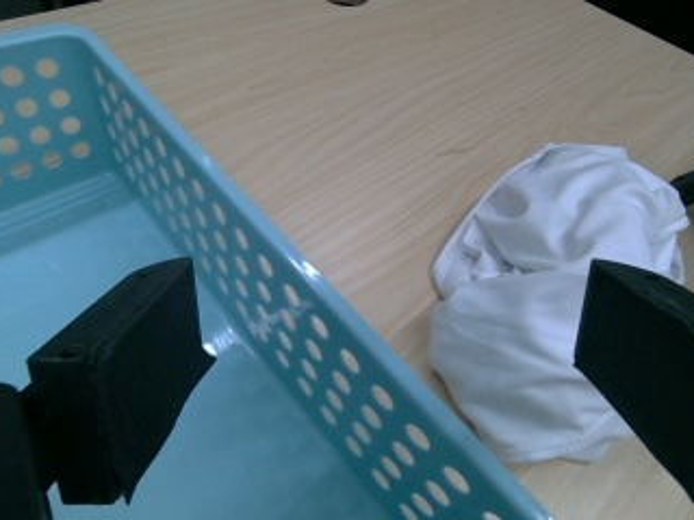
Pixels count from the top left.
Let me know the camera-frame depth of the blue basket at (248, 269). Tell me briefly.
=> I'd say 18.2cm.
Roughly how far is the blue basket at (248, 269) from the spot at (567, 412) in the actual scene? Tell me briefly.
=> I get 13.4cm.
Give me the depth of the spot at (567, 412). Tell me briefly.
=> I'd estimate 17.9cm.
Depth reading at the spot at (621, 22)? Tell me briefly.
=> Its depth is about 50.7cm.
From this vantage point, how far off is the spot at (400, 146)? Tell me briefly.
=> 32.7cm, roughly.
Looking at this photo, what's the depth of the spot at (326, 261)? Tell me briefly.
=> 25.8cm from the camera.
